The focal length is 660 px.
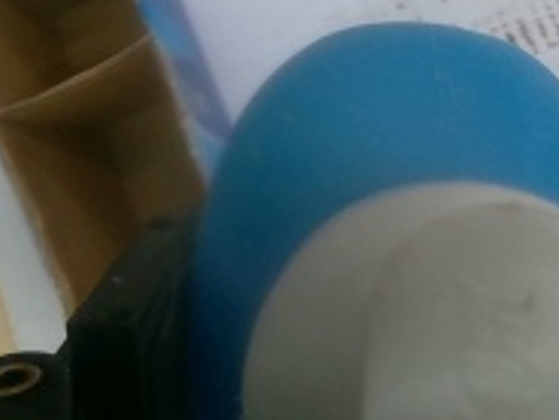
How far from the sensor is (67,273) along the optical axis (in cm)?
36.6

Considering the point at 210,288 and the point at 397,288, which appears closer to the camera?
the point at 397,288

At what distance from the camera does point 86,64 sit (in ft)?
1.65

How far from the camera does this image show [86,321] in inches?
2.92

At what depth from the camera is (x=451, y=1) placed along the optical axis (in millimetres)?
479

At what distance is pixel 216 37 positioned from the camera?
0.50m

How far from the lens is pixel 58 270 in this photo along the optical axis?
360mm

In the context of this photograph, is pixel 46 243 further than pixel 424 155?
Yes

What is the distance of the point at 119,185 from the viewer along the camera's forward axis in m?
0.48

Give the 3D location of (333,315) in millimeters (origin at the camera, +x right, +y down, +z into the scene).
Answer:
(5, 10, 62)

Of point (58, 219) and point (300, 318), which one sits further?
point (58, 219)

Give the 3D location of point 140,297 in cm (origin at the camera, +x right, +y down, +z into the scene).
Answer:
(-1.6, 1.0, 7.9)

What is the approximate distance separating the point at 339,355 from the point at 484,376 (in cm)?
1.3

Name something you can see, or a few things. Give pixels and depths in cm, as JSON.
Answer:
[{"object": "white cap", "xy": [454, 367], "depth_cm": 5.8}, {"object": "box", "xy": [67, 146], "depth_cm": 42.8}, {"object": "bottle", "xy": [409, 146], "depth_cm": 7.5}]

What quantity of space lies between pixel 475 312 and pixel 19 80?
39.5 centimetres

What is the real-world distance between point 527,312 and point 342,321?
0.056 ft

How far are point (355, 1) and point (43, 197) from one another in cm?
26.5

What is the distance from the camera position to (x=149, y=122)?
1.603ft
